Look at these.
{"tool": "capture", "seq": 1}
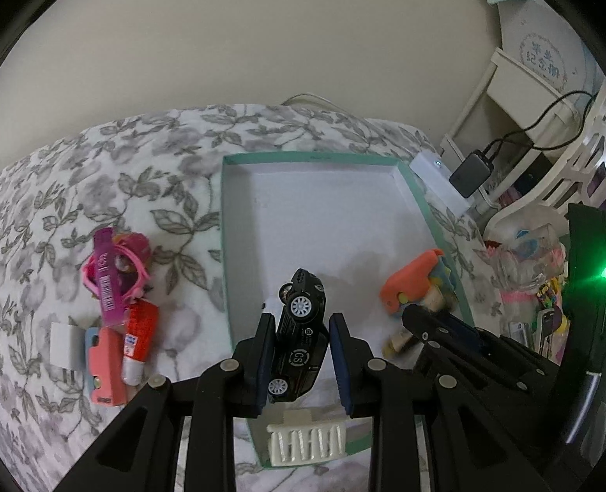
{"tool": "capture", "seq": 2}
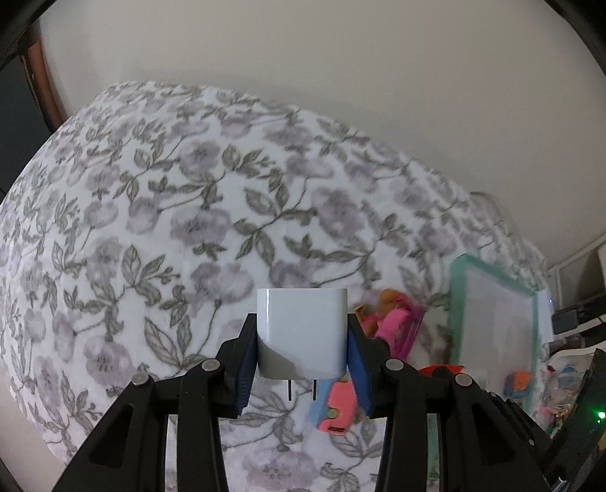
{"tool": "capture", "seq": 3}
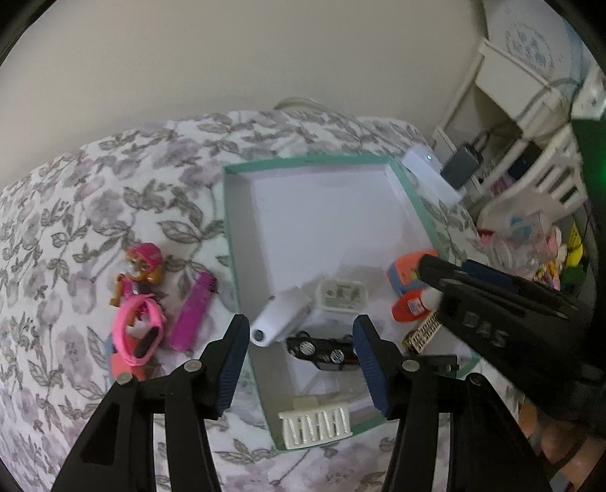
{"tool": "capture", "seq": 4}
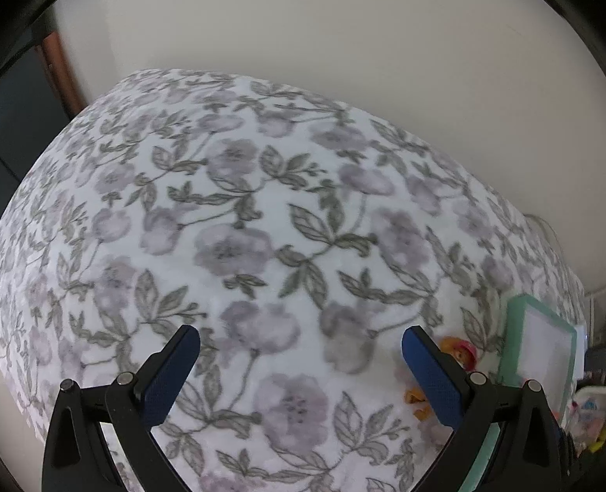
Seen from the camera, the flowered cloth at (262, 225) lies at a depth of 23 cm.
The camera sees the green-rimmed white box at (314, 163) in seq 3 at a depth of 29 cm.
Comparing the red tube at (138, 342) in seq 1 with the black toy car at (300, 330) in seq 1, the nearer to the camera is the black toy car.
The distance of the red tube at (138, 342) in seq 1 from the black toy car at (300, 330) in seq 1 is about 14 cm.
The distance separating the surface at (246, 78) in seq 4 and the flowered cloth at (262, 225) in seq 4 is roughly 32 cm.
